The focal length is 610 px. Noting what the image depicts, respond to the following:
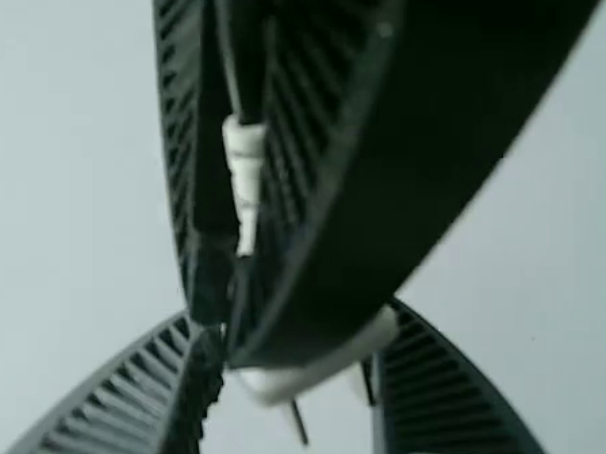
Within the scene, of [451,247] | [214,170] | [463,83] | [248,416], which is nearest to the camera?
[463,83]

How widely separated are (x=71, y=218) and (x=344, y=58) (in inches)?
20.57

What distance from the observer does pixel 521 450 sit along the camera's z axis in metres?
0.09

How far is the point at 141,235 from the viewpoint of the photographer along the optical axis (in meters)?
0.54

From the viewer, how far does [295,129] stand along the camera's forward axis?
73 millimetres

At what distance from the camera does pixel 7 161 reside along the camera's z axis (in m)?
0.55

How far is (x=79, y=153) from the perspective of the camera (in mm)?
559

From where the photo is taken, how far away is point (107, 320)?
1.673ft

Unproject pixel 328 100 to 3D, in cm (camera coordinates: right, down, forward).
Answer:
(0.3, -1.3, 6.4)

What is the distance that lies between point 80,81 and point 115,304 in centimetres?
22.4

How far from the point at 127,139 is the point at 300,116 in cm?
52.7

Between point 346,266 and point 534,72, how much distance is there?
0.03m

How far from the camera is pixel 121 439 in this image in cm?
8.5

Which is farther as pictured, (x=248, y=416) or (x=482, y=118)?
(x=248, y=416)

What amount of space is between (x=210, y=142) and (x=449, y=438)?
59 mm

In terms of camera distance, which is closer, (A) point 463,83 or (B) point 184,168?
(A) point 463,83

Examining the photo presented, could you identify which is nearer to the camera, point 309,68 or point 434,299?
point 309,68

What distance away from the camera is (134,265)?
528 mm

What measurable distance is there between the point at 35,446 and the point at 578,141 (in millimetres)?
600

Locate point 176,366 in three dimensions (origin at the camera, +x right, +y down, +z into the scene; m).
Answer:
(-0.021, 0.023, 0.101)

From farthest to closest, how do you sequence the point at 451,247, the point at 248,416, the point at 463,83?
the point at 451,247
the point at 248,416
the point at 463,83

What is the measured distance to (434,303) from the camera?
531mm

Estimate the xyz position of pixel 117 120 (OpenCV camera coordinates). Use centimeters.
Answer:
(-17.7, -10.1, 57.1)
